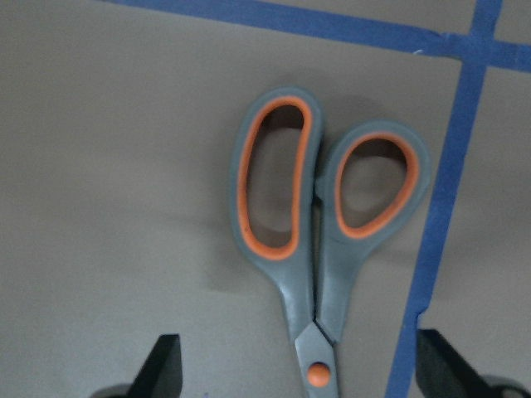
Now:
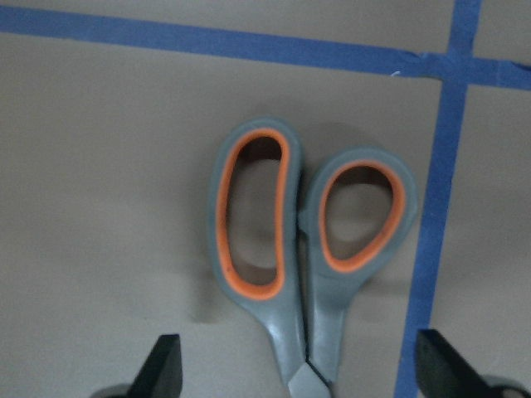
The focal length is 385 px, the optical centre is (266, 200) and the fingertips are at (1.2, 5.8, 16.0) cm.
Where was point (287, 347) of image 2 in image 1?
[297, 306]
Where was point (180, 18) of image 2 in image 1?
out of view
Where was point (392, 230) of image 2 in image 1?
[403, 202]
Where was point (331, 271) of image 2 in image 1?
[343, 237]
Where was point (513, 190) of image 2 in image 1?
[523, 171]
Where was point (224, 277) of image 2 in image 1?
[241, 236]
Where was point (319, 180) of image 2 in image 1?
[337, 149]
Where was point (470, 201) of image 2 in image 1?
[481, 179]
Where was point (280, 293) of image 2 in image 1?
[293, 255]
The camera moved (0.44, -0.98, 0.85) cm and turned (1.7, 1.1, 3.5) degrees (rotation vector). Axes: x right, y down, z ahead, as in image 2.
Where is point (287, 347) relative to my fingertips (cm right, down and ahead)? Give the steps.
In image 1: (297, 306)
Lens distortion: small
Without the rotation = (297, 306) rotated by (-1.7, -1.1, -3.5) degrees = (297, 316)
Shift in y = 316 - 347 = -31 px
Pixels from centre = 316 - 200 = 116 px
Depth = (focal length × move down - pixels from centre × move ahead) / shift = (385 × (-0.98) - 116 × 0.85) / (-31) = (-377.3 - 98.6) / (-31) = -475.9 / (-31) = 15.4 cm
Right of the camera = (x - centre x) × depth / focal length = (287 - 266) × 15.4 / 385 = 0.8 cm
Down from the camera = (y - centre y) × depth / focal length = (347 - 200) × 15.4 / 385 = 5.9 cm
Offset = (right, down, depth) - fingertips = (0.8, 5.9, 15.4) - (1.2, 5.8, 16.0) = (-0.4, 0.1, -0.6) cm
Between the fingers? yes
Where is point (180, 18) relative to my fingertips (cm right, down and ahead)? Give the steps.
In image 1: out of view, so can't triangulate
Depth by eye ≈ 14.7 cm
Right of the camera = (x - centre x) × depth / focal length = (180 - 266) × 14.7 / 385 = -3.3 cm
Down from the camera = (y - centre y) × depth / focal length = (18 - 200) × 14.7 / 385 = -6.9 cm
Offset = (right, down, depth) - fingertips = (-3.3, -6.9, 14.7) - (1.2, 5.8, 16.0) = (-4.5, -12.7, -1.3) cm
Between the fingers? no
